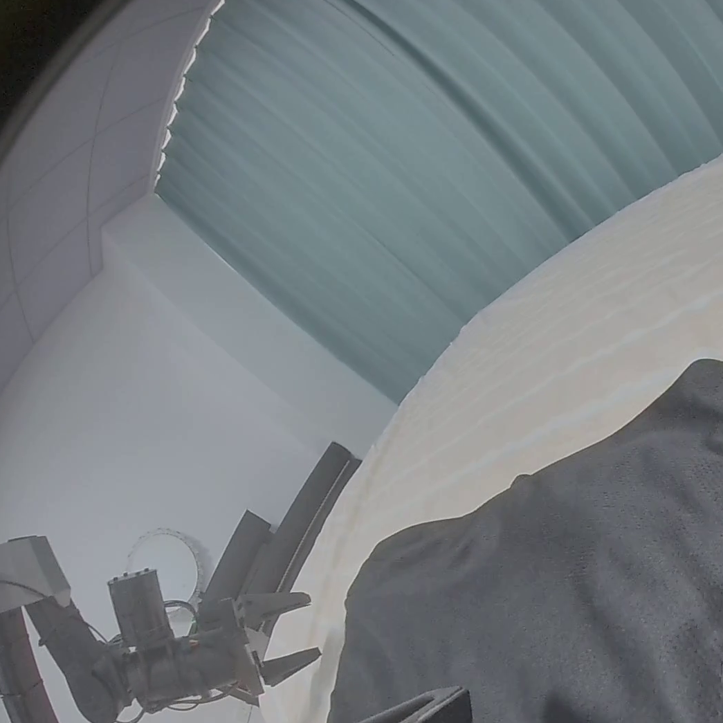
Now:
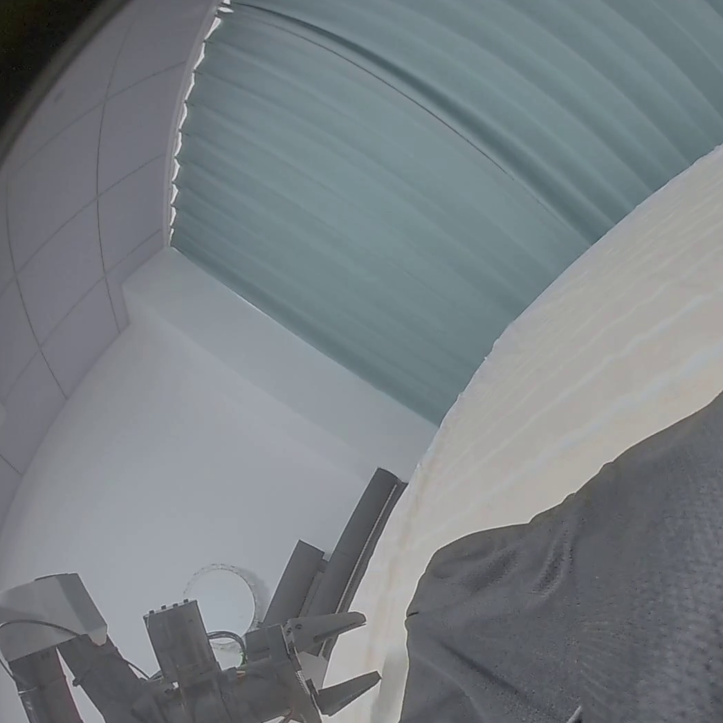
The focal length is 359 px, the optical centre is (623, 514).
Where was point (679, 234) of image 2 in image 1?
[641, 256]
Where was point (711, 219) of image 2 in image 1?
[671, 247]
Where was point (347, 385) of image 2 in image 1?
[310, 353]
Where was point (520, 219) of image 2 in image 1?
[503, 207]
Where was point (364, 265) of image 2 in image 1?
[341, 233]
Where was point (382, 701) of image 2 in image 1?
[322, 675]
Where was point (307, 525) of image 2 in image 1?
[257, 497]
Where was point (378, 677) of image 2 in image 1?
[319, 653]
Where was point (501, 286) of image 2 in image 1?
[475, 271]
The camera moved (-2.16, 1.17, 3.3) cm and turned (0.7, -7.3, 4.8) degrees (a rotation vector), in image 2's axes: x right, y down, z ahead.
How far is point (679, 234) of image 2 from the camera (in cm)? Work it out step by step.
Same point in image 1: (641, 256)
Lens distortion: too large to triangulate
Depth ~ 36.9 cm
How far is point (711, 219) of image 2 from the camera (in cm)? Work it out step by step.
Same point in image 1: (671, 247)
Lens distortion: too large to triangulate
Depth ~ 32.1 cm
